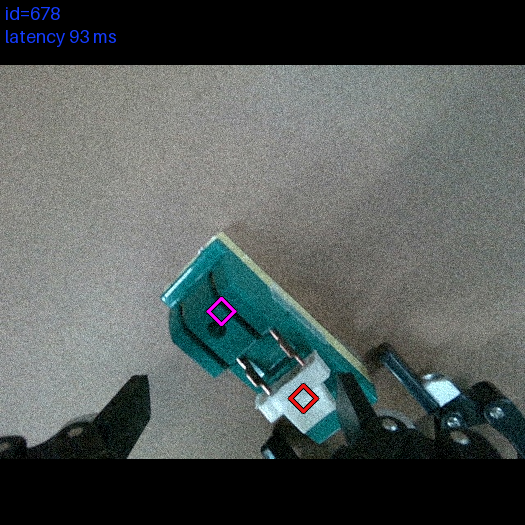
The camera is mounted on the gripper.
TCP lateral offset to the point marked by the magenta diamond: 0.8 centimetres left
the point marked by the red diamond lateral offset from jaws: 2.9 centimetres right
